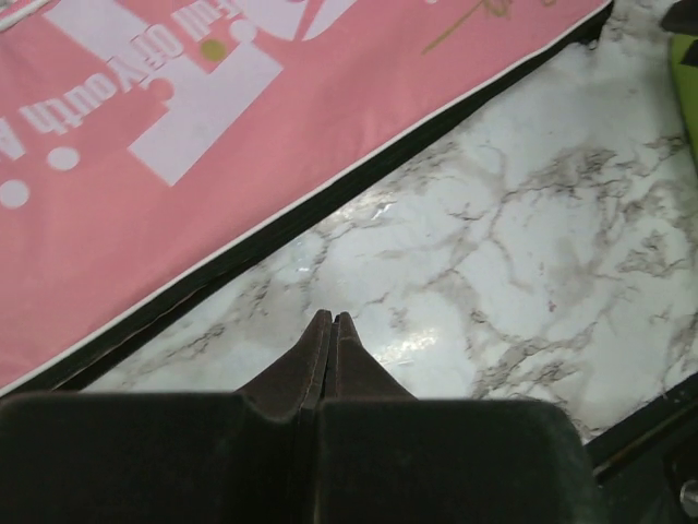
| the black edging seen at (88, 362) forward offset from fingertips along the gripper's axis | 1.4 cm |
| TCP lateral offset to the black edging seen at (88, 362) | left: 12.0 cm |
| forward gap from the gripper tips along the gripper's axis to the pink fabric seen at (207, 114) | 11.8 cm |
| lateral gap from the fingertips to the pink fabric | left: 6.7 cm |
